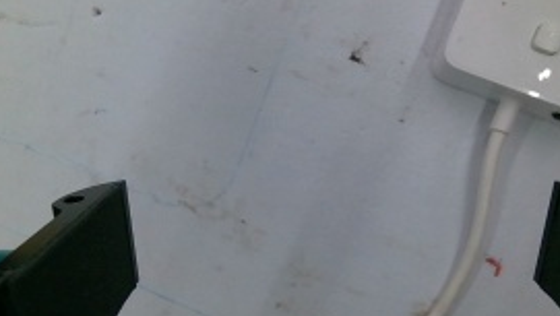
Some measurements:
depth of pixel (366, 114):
24.9 cm
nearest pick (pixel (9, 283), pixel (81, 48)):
Pixel (9, 283)
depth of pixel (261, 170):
25.6 cm
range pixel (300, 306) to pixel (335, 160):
8.5 cm
